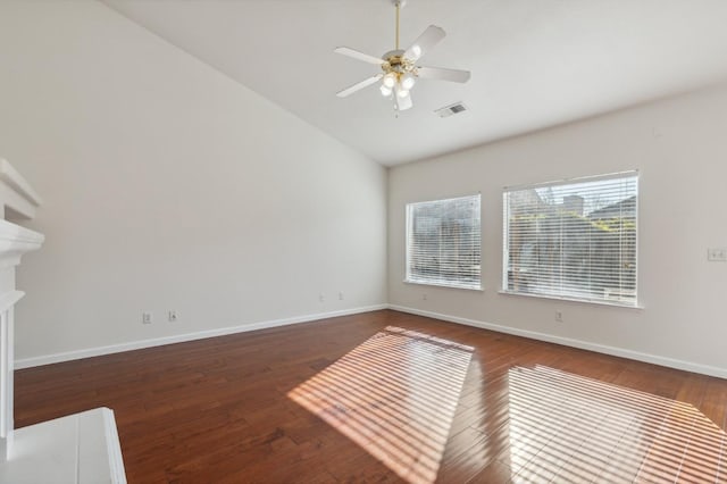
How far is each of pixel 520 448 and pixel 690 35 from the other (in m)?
3.49

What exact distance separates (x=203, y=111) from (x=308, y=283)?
114 inches

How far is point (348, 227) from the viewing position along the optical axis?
615 cm

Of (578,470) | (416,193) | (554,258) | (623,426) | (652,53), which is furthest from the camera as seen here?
(416,193)

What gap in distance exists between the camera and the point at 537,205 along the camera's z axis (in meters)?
4.61

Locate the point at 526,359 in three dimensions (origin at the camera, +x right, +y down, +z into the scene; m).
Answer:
(1.79, 1.29, 3.76)

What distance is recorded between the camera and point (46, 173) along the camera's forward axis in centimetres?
364

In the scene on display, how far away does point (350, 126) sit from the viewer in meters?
5.41

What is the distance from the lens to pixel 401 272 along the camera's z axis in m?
6.54

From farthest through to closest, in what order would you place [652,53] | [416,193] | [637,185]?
1. [416,193]
2. [637,185]
3. [652,53]

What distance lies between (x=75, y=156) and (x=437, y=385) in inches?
178

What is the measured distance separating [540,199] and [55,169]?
5752 mm

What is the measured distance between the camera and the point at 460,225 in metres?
5.59

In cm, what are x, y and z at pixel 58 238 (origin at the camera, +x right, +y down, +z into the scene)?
(-328, -4, 368)

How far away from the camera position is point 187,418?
250 centimetres

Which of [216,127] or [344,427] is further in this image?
[216,127]

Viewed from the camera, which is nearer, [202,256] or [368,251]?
[202,256]

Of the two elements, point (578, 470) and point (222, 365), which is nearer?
point (578, 470)

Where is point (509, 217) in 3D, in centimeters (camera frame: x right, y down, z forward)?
(209, -35, 492)

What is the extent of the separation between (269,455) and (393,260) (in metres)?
4.86

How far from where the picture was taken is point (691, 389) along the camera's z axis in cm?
302

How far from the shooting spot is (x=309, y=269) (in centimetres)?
561

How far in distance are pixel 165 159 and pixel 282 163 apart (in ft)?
5.27
